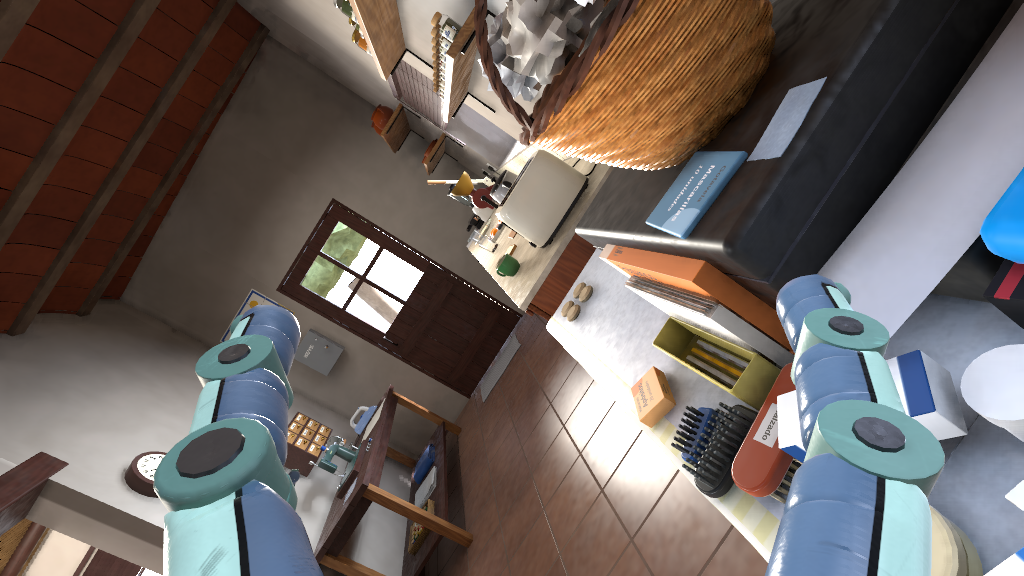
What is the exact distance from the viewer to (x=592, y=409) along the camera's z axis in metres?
2.637

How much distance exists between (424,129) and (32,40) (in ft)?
7.368

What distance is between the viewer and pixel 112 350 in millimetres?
3666

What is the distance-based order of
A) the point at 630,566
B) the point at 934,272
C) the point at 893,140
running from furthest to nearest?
the point at 630,566
the point at 893,140
the point at 934,272

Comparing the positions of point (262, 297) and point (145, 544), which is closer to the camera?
point (145, 544)

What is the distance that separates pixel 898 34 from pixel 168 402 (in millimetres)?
4261

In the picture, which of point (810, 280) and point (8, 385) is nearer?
point (810, 280)

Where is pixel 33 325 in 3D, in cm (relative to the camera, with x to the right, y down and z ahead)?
(-330.2, 25.9, 341.2)

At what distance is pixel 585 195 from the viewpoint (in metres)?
1.517

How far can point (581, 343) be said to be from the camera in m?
1.073

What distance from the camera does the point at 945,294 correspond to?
42.2 cm

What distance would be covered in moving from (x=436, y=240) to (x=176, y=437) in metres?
2.517

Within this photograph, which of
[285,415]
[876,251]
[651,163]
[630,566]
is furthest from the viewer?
[630,566]

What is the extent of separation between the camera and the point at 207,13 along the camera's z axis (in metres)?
3.206

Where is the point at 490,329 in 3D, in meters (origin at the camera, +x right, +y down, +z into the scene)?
(-0.212, 0.409, 4.873)

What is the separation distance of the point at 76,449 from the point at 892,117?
3691 millimetres

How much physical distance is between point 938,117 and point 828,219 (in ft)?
0.399

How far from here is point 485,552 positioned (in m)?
2.812

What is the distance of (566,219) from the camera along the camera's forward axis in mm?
1562

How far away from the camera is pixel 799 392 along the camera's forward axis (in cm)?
6.8

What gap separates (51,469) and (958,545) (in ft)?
11.483

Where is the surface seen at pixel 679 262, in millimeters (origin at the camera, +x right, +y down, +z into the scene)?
(185, -28, 547)

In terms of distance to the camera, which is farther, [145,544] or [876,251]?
[145,544]
